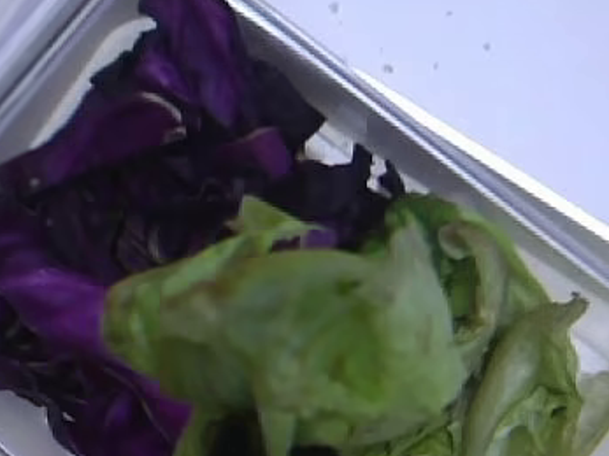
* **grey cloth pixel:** not in frame
* **proximity winner the spot at <65, 311> vs the light green lettuce leaf seen at <299, 328>:** the light green lettuce leaf seen at <299, 328>
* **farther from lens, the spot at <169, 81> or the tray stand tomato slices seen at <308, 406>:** not visible
